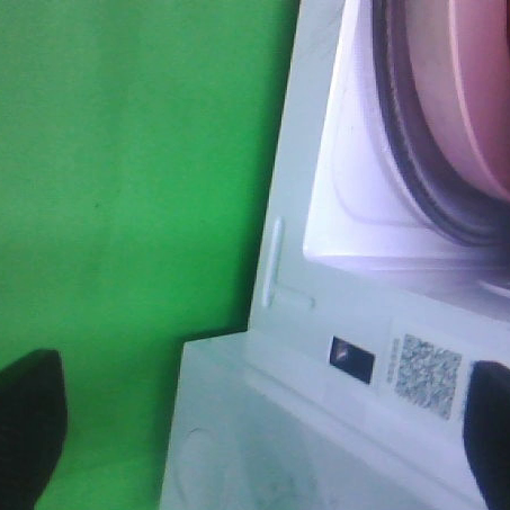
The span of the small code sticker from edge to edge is 1 inch.
